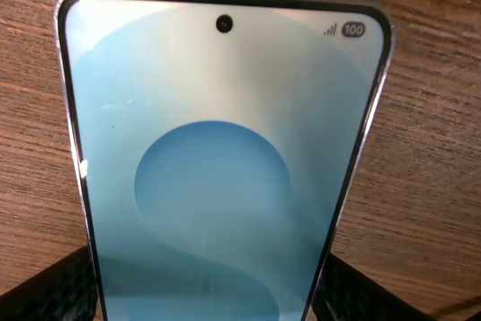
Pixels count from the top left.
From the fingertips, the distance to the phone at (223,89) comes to 0.058 meters.
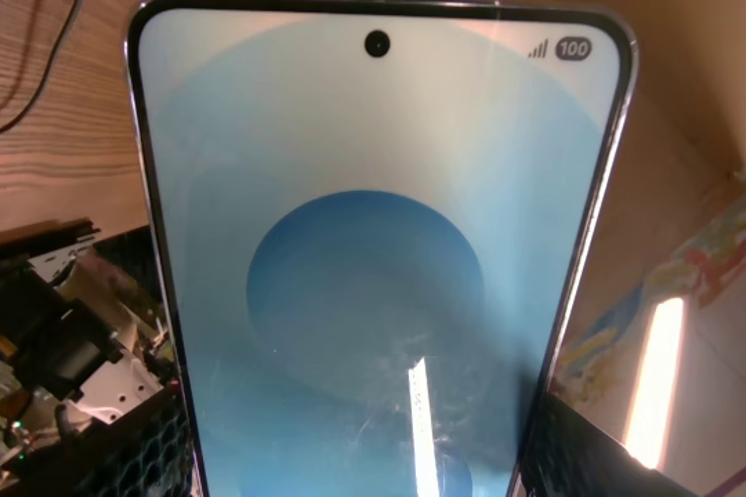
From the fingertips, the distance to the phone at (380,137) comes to 0.058 meters.
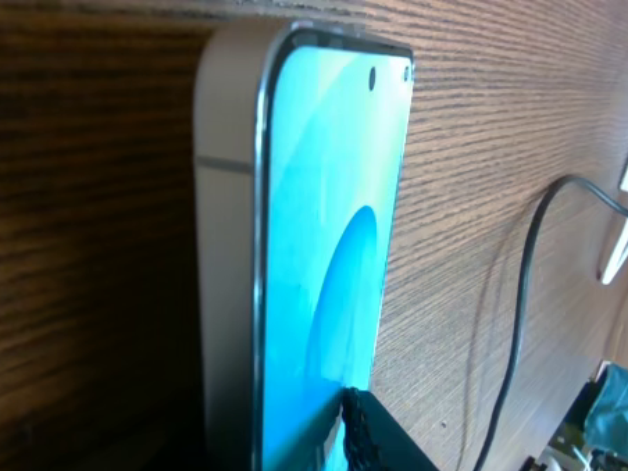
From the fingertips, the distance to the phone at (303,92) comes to 0.067 meters.
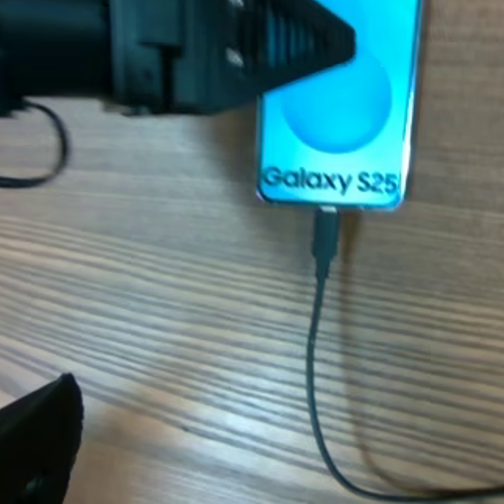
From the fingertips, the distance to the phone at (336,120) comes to 0.176 meters.
